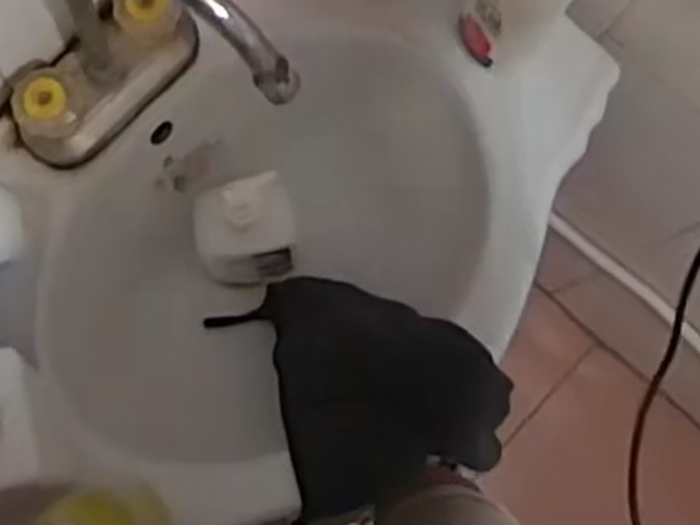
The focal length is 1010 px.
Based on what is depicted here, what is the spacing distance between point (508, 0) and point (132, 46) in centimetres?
28.1

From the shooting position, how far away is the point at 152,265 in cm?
86.3

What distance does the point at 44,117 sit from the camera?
2.355ft

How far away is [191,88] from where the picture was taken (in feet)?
2.80

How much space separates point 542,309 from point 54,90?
1.18 metres

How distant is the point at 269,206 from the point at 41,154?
0.19 metres

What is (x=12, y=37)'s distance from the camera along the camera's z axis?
2.355 ft

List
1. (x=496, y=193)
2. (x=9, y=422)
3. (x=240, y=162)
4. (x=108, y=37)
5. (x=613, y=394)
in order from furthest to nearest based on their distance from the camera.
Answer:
(x=613, y=394)
(x=240, y=162)
(x=496, y=193)
(x=108, y=37)
(x=9, y=422)

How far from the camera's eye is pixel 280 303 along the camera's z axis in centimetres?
92.5

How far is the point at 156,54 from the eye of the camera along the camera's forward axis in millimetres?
775

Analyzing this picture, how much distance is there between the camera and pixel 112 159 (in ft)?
2.67

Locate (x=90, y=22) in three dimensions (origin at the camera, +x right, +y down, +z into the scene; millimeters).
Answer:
(-185, -171, 702)

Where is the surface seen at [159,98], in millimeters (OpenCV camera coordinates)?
(-159, -137, 832)

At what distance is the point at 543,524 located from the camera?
1788 millimetres

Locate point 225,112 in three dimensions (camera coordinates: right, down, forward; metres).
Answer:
(-0.111, -0.133, 0.889)

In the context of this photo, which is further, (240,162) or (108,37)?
(240,162)

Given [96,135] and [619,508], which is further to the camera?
[619,508]

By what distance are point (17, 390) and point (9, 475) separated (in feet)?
0.17

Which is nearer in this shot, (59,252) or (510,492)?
(59,252)

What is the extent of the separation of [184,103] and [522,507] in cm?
118.8

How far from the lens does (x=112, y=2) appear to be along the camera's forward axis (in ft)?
2.41

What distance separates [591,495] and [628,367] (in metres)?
0.23

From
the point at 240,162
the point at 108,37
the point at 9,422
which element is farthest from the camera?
the point at 240,162
